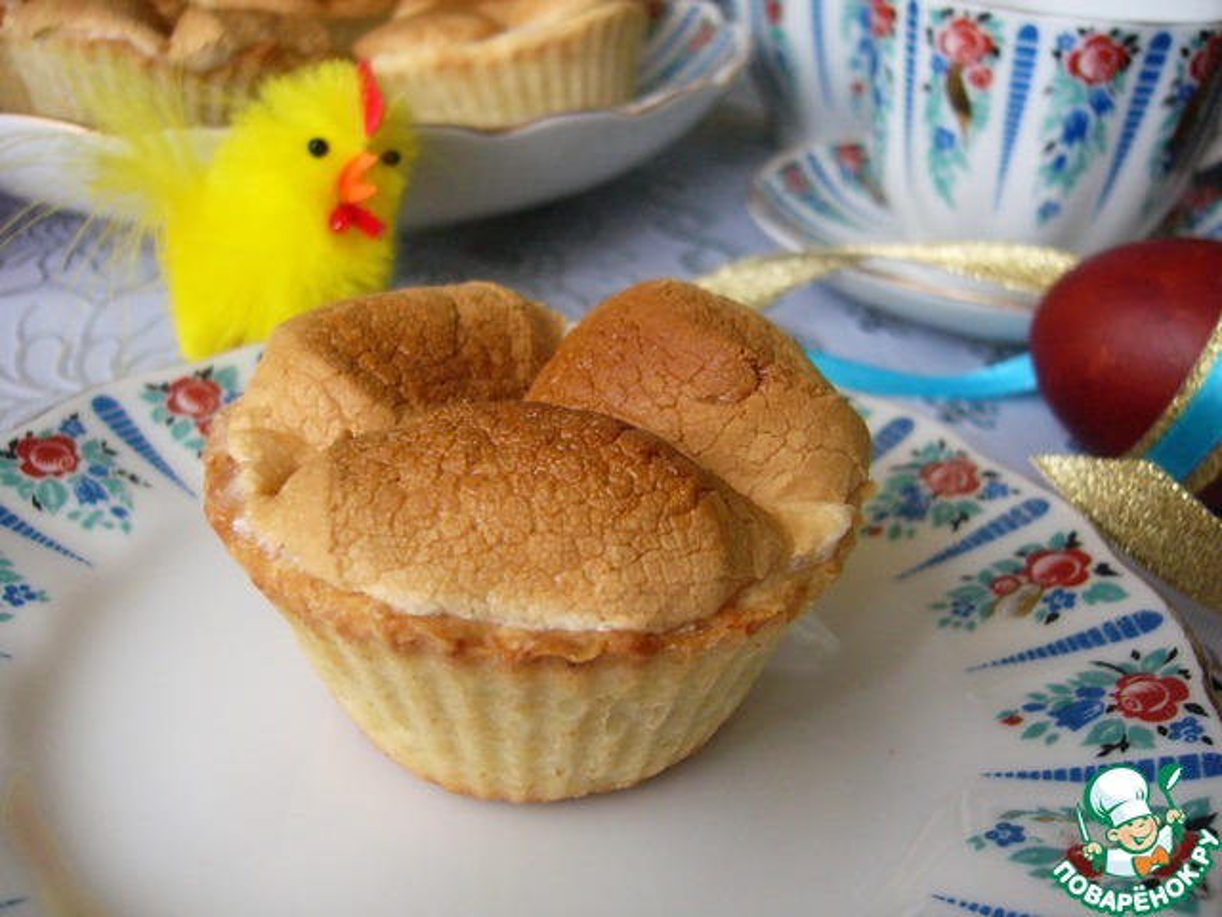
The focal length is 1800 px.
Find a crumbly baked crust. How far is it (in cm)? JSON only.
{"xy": [526, 532], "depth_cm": 20.8}
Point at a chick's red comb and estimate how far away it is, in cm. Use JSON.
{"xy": [371, 98], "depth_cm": 28.7}
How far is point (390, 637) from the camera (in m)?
0.209
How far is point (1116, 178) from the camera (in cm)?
31.6
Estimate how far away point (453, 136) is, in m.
0.307
